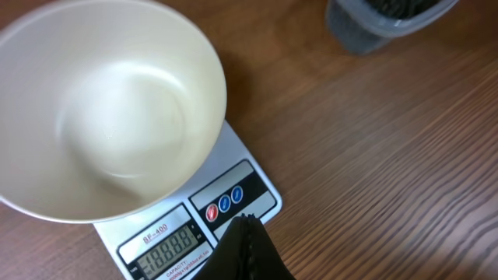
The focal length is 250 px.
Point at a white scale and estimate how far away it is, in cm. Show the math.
Pixel: (161, 240)
Opposite edges: (119, 267), (256, 163)
Size in the image = sqrt((256 - 119)**2 + (267 - 163)**2) = 172 px
True size ~ 15.0 cm
Depth = focal length * true size / size in the image = 250 * 15.0 / 172 = 21.8 cm
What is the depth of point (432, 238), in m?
0.27
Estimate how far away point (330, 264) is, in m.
0.25
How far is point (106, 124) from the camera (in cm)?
22.6
